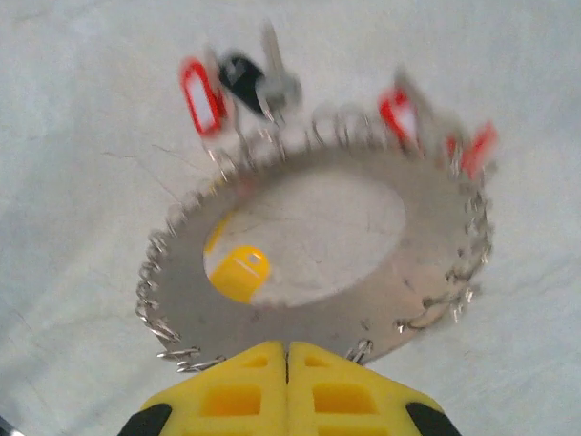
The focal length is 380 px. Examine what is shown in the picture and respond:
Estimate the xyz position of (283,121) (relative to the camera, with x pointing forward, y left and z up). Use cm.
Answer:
(21.7, 0.4, 5.6)

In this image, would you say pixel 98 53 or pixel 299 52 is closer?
pixel 299 52

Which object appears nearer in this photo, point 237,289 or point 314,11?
point 237,289

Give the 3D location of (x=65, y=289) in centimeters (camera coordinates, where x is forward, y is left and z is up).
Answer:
(26.7, 16.4, -5.2)

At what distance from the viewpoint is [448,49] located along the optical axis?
0.629 ft

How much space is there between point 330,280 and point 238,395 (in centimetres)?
14.4

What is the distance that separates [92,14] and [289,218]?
0.200 m

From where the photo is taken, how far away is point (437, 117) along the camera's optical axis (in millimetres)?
194

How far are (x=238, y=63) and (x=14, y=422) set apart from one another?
0.317 meters

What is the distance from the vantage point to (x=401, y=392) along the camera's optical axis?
66 mm

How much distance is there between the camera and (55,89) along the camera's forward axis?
26.6 cm

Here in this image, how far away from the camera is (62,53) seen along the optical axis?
26.3cm

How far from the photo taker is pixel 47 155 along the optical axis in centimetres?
26.9

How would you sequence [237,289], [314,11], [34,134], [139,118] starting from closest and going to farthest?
1. [237,289]
2. [314,11]
3. [139,118]
4. [34,134]

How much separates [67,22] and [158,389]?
0.264 metres

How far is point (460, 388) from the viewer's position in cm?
19.3

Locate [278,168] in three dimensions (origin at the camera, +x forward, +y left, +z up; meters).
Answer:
(0.218, 0.007, 0.029)

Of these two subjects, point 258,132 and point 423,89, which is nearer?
point 423,89

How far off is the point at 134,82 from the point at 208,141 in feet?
0.228

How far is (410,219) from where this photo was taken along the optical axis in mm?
193

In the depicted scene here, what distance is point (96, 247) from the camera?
0.258 m

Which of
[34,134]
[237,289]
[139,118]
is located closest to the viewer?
[237,289]

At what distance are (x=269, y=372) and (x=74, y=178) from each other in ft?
0.812
